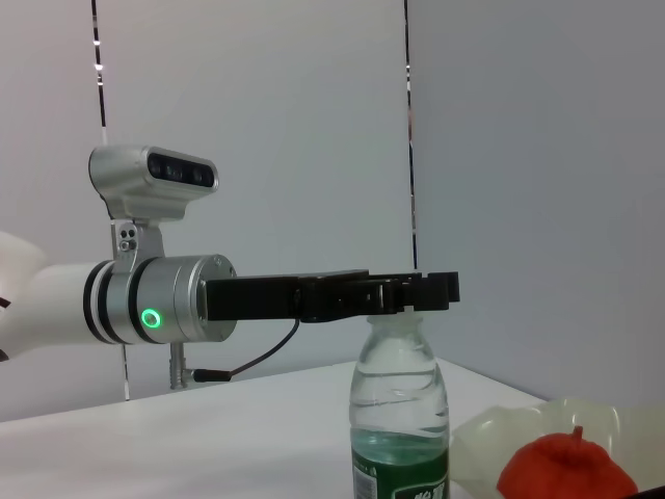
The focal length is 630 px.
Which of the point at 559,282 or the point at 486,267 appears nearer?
the point at 559,282

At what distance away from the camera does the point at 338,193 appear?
86.3 cm

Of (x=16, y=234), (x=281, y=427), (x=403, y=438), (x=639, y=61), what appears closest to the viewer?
(x=403, y=438)

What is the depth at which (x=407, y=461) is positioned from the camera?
0.371 metres

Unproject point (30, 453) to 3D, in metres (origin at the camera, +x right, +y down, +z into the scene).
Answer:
(-0.293, 0.193, 0.603)

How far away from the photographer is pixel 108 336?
1.295ft

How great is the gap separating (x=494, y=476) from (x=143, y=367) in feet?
1.580

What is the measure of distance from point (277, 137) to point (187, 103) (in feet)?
0.396

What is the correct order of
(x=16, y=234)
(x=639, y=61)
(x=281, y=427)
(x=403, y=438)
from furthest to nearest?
(x=16, y=234) > (x=281, y=427) > (x=639, y=61) > (x=403, y=438)

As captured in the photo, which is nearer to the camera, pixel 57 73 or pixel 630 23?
pixel 630 23

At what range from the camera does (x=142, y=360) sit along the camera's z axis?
78.6cm

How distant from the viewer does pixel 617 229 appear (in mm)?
592

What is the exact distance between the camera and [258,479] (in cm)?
52.7

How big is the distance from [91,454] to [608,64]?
600 mm

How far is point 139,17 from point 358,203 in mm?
359

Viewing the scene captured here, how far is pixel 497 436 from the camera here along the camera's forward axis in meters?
0.495

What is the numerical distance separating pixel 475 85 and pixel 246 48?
0.953ft

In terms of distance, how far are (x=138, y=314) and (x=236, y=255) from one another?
1.438ft

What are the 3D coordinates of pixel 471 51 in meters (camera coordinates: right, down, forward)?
(0.158, -0.240, 0.761)

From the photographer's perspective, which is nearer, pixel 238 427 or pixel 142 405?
pixel 238 427

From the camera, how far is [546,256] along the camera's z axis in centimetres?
67.9

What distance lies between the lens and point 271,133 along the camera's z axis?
32.39 inches

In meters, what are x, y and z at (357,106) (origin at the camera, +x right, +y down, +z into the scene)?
(0.026, -0.198, 0.864)
